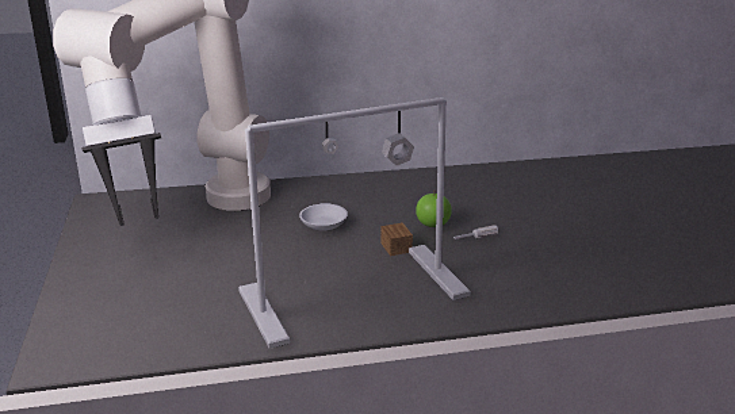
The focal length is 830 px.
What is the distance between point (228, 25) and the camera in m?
1.396

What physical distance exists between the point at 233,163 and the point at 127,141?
25.9 cm

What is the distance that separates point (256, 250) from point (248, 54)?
617 mm

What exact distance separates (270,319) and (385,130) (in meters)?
0.690

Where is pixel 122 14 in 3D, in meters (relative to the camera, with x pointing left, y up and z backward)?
(0.371, 0.293, -1.287)

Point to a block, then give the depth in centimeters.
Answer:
[395,238], 138.0 centimeters

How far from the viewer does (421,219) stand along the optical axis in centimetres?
146.1

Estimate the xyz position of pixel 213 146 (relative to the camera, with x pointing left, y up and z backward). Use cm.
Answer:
(27.5, 10.8, -151.1)

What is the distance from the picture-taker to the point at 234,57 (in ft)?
4.695

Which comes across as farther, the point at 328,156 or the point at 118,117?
the point at 328,156

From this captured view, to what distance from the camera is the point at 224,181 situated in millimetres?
1551

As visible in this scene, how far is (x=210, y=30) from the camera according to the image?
139.0 cm

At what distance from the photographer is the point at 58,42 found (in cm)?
128.8

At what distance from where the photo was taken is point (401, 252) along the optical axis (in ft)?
4.577

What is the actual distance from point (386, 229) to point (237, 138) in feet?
1.038

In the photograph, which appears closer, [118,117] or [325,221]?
[118,117]

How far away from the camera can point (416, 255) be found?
137.1cm

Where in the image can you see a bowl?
[324,217]
